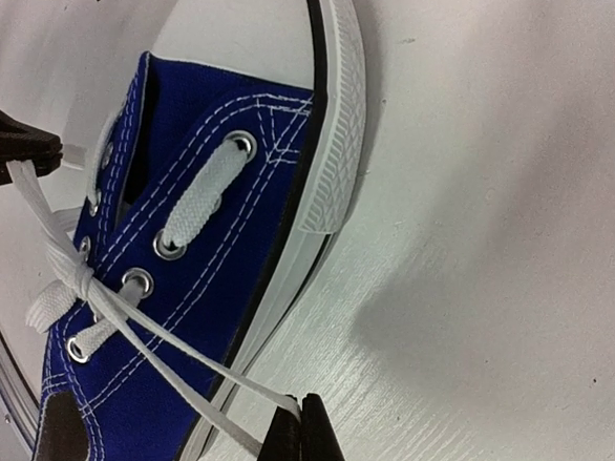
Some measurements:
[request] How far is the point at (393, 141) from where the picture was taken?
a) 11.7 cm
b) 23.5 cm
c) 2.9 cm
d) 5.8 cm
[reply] a
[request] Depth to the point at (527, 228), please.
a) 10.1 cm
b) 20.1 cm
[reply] a
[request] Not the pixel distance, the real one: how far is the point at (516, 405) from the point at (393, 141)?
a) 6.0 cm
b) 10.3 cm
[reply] b
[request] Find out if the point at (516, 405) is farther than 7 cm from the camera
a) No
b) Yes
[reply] b
